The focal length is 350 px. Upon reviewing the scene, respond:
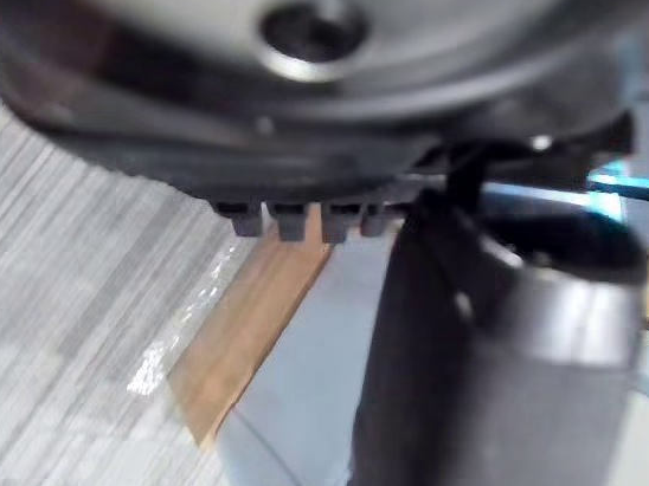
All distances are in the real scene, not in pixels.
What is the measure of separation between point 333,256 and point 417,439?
57.4 centimetres

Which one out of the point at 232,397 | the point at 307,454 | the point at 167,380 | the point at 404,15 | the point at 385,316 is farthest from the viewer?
the point at 167,380

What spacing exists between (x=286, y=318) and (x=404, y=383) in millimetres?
595

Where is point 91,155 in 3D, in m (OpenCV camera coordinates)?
(-0.035, -0.013, 0.053)

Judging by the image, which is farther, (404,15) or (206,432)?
(206,432)

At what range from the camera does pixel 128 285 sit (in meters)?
0.707

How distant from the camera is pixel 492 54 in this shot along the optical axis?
3.9cm

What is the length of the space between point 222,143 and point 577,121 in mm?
47

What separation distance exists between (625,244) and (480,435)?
3.2 centimetres

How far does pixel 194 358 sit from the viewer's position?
772mm

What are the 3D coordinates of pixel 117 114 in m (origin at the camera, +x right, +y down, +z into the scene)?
(-0.025, -0.016, 0.044)

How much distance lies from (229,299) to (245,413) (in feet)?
0.856

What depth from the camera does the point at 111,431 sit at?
2.588ft

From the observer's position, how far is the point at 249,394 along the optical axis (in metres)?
0.609

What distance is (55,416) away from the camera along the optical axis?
0.700 m

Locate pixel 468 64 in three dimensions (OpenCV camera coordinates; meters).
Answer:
(0.016, -0.020, 0.039)

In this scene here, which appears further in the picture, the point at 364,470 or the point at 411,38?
the point at 364,470

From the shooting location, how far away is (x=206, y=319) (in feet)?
2.643

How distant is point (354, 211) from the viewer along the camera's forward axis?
0.341ft

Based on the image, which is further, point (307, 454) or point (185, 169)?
point (307, 454)

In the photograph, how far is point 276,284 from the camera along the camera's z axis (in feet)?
2.282

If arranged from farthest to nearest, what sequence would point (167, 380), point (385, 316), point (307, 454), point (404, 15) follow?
point (167, 380), point (307, 454), point (385, 316), point (404, 15)

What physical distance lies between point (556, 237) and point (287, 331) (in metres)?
0.597
